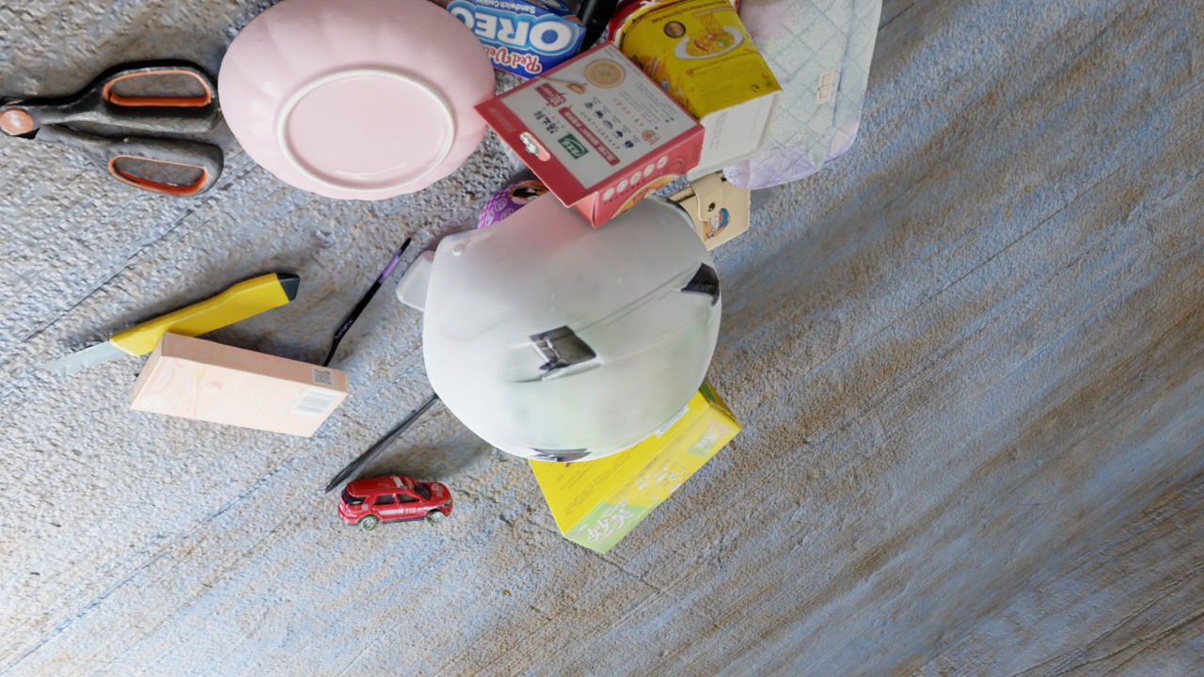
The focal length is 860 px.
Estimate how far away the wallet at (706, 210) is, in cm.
85.5
